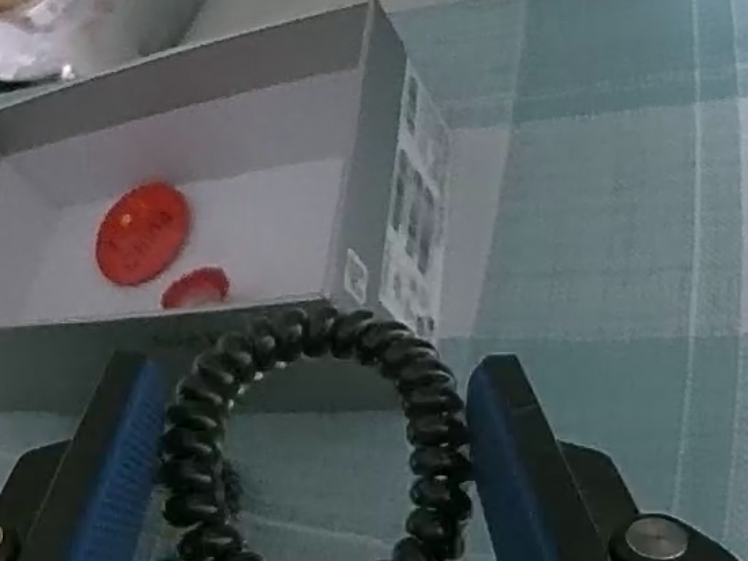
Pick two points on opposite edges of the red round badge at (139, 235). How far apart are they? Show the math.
True size ≈ 4.2 cm
Edges: (102, 273), (181, 194)
Size in pixels = √((181 - 102)² + (273 - 194)²) = 112 px
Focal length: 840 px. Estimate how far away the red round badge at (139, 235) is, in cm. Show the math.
Depth = focal length × true size / size in pixels = 840 × 4.2 / 112 = 31.5 cm
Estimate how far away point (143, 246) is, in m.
0.302
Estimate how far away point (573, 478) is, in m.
0.087
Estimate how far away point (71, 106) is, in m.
0.296
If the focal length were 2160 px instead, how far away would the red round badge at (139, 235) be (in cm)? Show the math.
Depth = focal length × true size / size in pixels = 2160 × 4.2 / 112 = 81.0 cm
